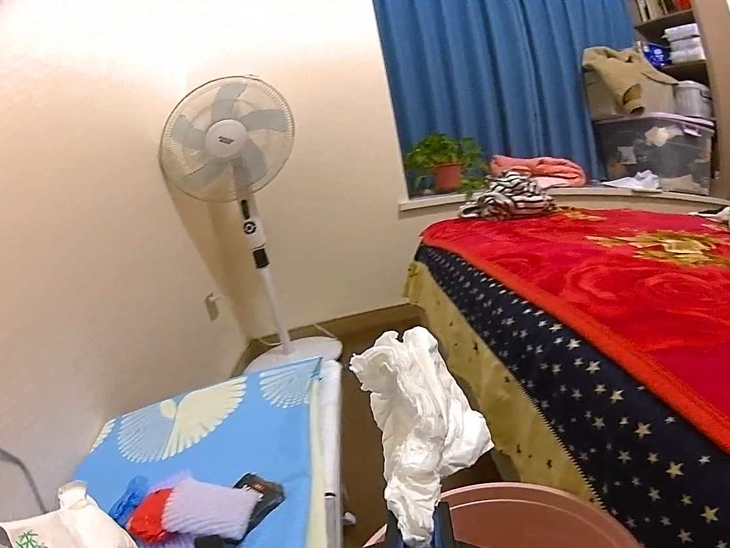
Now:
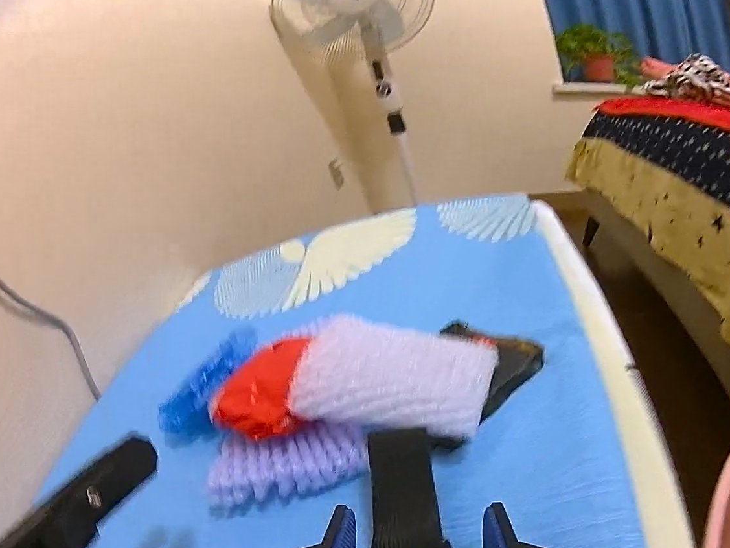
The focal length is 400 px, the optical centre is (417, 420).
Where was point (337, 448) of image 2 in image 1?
[185, 546]
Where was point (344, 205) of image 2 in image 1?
[221, 333]
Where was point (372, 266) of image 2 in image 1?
[216, 426]
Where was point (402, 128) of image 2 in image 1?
[265, 263]
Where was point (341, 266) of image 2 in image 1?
[198, 425]
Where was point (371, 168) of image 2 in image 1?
[243, 296]
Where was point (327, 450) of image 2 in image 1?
[181, 547]
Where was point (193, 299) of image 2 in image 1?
[103, 441]
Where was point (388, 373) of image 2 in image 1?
[203, 510]
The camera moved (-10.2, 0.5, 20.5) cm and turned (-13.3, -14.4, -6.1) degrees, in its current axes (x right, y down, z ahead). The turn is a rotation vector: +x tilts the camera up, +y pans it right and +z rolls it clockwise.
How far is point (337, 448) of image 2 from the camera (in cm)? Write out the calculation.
Same point in image 1: (185, 546)
Lens distortion: too large to triangulate
Depth by eye ~ 18.3 cm
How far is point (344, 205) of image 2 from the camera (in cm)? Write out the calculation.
Same point in image 1: (221, 333)
Lens distortion: too large to triangulate
Depth by eye ~ 112.0 cm
